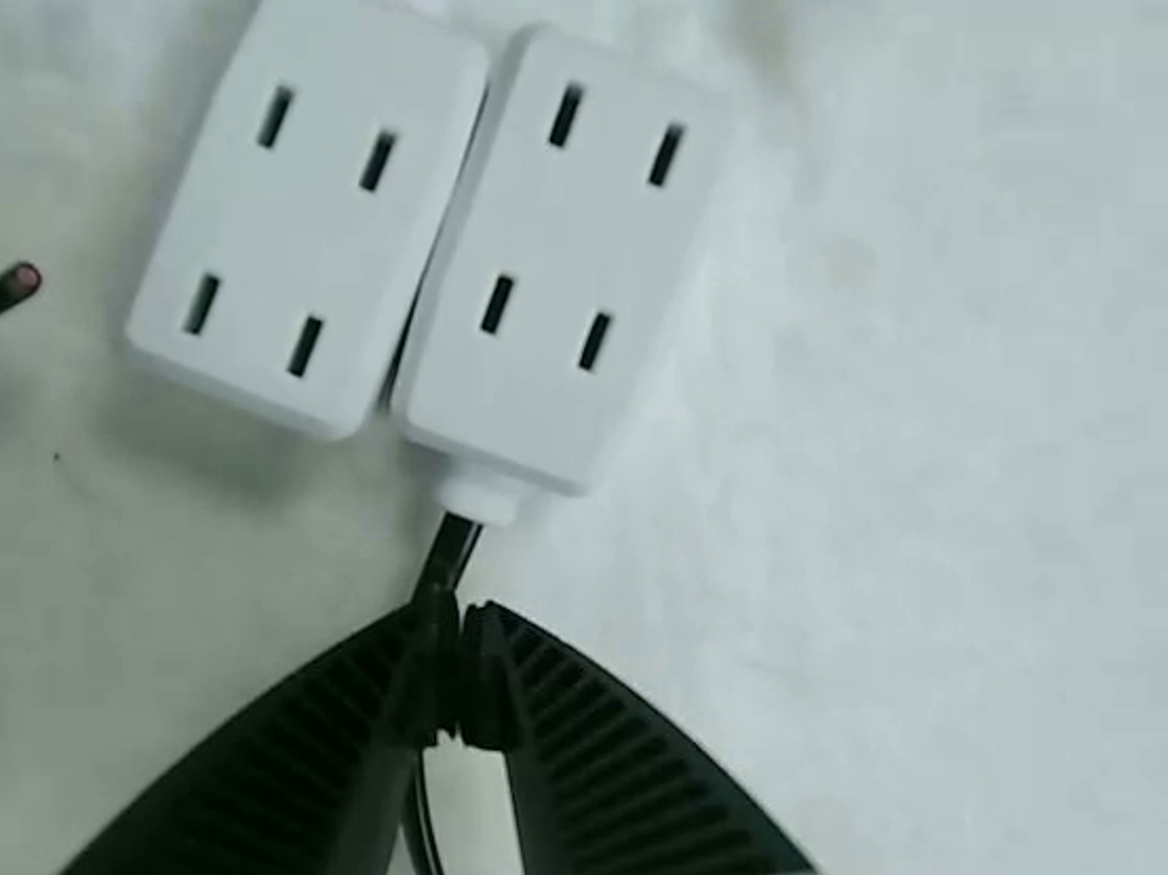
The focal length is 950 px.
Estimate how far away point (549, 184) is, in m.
0.108
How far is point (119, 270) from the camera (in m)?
0.126
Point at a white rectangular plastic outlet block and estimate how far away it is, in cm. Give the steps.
Pixel: (298, 232)
Edges: (191, 158), (430, 249)
Apparent size = √((430 - 191)² + (249 - 158)²) = 256 px
Physical size ≈ 2.8 cm
Depth = focal length × physical size / apparent size = 950 × 2.8 / 256 = 10.4 cm
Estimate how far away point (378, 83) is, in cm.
10.6
